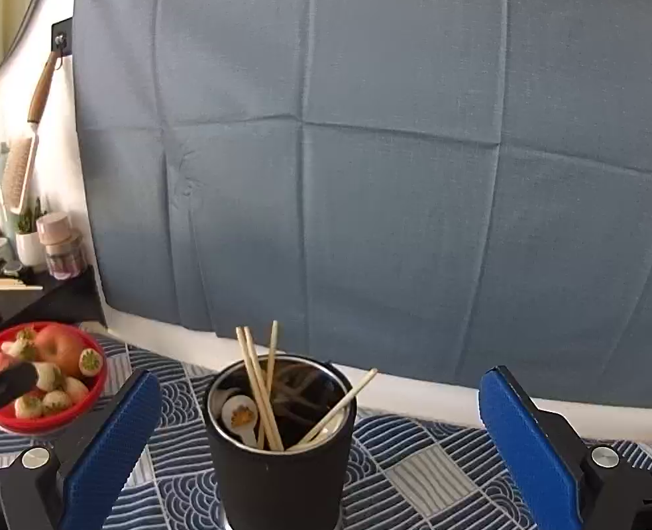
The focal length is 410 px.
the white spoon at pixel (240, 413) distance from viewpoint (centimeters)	30.1
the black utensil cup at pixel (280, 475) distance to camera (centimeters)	23.0
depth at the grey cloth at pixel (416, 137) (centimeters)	38.9
